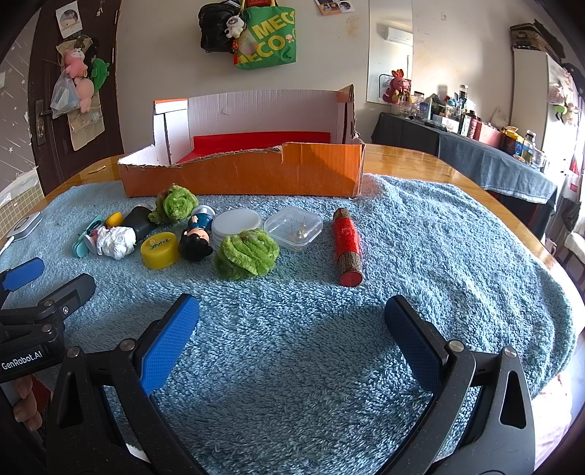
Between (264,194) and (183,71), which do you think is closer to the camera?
(264,194)

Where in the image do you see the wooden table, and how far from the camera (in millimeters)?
[420,161], 394 millimeters

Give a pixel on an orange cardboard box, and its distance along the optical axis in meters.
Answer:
[248,175], 0.216 meters

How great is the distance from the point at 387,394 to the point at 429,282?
0.08m

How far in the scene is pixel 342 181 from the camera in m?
0.21

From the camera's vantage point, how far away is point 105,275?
13.0cm

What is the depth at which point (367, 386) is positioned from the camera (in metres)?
0.08

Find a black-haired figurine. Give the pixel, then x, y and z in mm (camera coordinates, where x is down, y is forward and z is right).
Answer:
[196,241], at (5, 140, -62)

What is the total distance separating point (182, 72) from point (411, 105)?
1489 mm

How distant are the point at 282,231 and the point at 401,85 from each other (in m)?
1.37

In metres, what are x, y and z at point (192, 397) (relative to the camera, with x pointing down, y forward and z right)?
(0.071, 0.072, -0.043)

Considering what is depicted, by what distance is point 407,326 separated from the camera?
0.08 meters

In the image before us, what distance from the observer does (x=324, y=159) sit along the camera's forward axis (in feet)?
0.64

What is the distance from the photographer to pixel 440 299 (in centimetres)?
11.3

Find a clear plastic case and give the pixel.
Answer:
(294, 227)

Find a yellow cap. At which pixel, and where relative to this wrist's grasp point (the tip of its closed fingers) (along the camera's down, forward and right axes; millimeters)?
(159, 249), offset (-26, 8, -91)

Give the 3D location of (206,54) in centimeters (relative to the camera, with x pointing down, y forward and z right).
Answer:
(-118.5, 106.2, -55.4)

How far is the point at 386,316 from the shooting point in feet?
0.34

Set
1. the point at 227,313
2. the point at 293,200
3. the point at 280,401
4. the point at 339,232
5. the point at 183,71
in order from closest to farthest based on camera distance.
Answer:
the point at 280,401
the point at 227,313
the point at 339,232
the point at 293,200
the point at 183,71

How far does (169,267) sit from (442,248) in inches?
8.20

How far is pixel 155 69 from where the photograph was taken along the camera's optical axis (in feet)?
3.21

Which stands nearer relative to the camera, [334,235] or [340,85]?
[334,235]

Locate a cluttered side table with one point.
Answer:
(486, 154)
